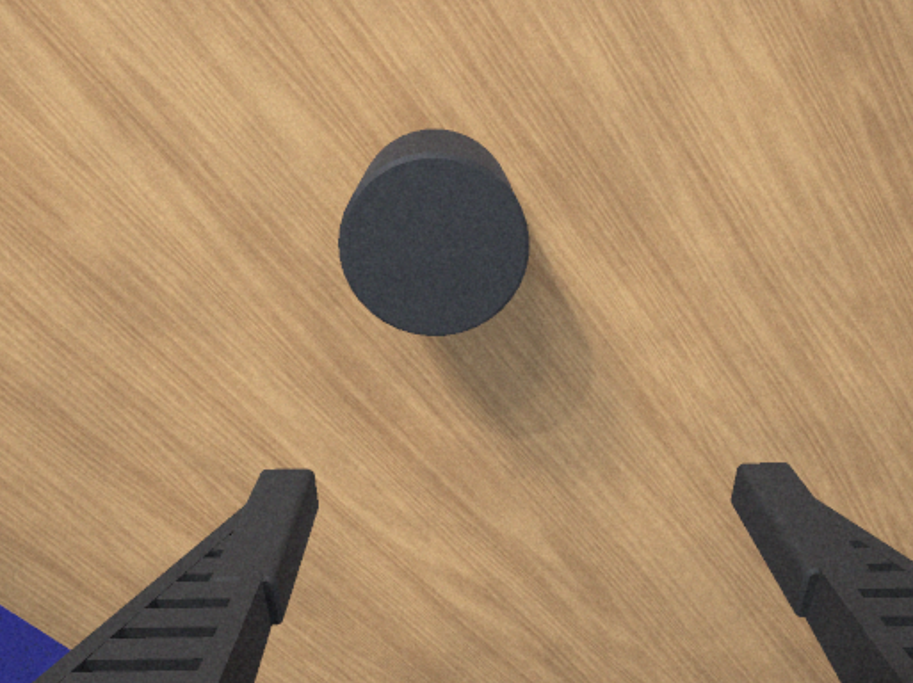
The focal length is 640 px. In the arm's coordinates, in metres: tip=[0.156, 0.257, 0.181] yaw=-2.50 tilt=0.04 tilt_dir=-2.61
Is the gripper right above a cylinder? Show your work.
Cylinder: at (433, 235)
Spot straight below the gripper: (485, 274)
Error right in the image ≈ -0.017 m
Error up in the image ≈ 0.028 m
Image right, in the arm's axes = (cos(yaw), sin(yaw)) = (cos(-2.50), sin(-2.50)) = (-0.801, -0.598)
Image up, in the arm's axes = (-sin(yaw), cos(yaw)) = (0.598, -0.801)
Move = error right × image right + error up × image up = -0.017 × (-0.801, -0.598) + 0.028 × (0.598, -0.801) = (0.030, -0.012) m
Target = tip + move = (0.156, 0.257) + (0.030, -0.012) = (0.186, 0.245) m
Distance to move = √(0.030² + (-0.012)²) = 0.032 m
Lined up (within 0.02 m)? 0.032 ≥ 0.02, so no
